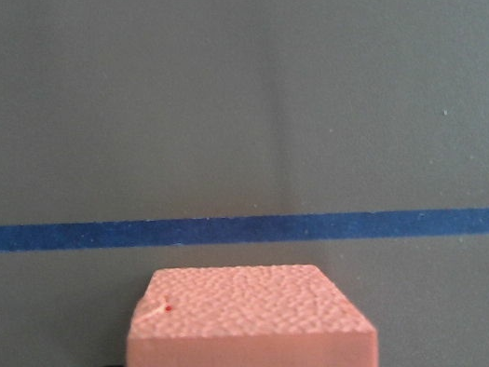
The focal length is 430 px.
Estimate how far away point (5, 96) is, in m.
0.165
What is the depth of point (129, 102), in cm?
16.4
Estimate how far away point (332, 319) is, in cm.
11.0
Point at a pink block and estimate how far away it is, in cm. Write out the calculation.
Pixel: (241, 316)
Endpoints: (133, 316), (362, 316)
Apparent size = 362 - 133 = 229 px
Real size: about 6.0 cm
Depth = focal length * real size / apparent size = 430 * 6.0 / 229 = 11.3 cm
